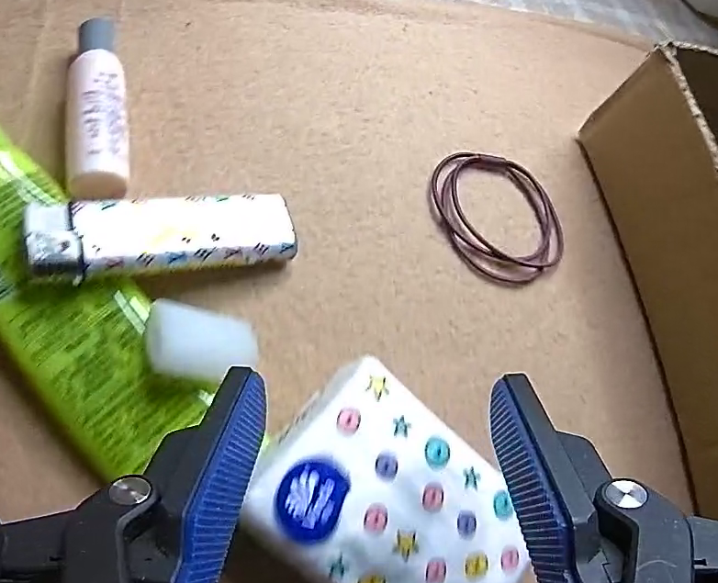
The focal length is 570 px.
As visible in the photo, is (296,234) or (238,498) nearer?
(238,498)

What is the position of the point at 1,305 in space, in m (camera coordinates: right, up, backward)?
(-0.099, -0.006, -0.136)

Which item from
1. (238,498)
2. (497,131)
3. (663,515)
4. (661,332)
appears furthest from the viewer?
(497,131)

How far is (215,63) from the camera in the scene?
0.653 feet

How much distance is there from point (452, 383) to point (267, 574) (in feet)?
0.275

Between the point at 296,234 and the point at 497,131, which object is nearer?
the point at 296,234

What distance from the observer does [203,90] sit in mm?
194

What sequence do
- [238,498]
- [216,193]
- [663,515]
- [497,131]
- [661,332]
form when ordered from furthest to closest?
[497,131]
[661,332]
[216,193]
[238,498]
[663,515]

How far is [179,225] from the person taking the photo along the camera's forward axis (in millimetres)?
157

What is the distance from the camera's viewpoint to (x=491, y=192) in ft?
0.703

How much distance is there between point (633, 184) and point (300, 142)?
13.5cm

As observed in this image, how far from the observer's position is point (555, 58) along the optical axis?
25.9 centimetres

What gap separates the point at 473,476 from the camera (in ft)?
0.470

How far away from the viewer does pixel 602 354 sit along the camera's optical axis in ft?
0.666

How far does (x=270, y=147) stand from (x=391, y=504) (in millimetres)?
126

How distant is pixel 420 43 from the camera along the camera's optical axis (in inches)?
9.19

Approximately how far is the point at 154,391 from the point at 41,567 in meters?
0.081

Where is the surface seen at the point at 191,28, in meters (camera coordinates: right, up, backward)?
(-0.068, 0.103, -0.202)

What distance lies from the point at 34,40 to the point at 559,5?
0.911 ft

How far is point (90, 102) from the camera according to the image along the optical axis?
0.160 metres

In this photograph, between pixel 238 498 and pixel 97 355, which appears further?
pixel 97 355

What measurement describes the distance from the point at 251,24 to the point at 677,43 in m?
0.176

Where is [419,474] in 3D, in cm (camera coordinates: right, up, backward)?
(1.5, -4.6, -13.8)
